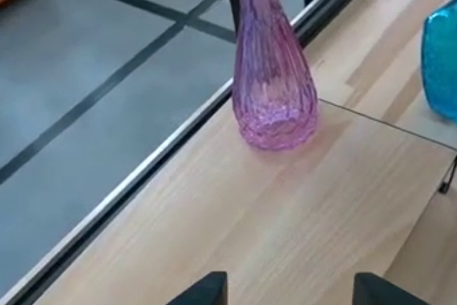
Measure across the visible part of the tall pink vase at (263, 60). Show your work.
True span ≈ 5.0 cm
Endpoints: (235, 60), (304, 60)
Span in the image = 304 - 235 = 69 px
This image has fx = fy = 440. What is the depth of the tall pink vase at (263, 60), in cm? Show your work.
Distance from the camera = focal length * true span / span in the image = 440 * 5.0 / 69 = 31.9 cm
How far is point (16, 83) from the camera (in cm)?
200.1
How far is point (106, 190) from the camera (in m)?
1.561
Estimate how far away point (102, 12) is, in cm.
223.0
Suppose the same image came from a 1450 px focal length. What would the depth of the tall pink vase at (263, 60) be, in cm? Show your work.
Distance from the camera = focal length * true span / span in the image = 1450 * 5.0 / 69 = 105.1 cm
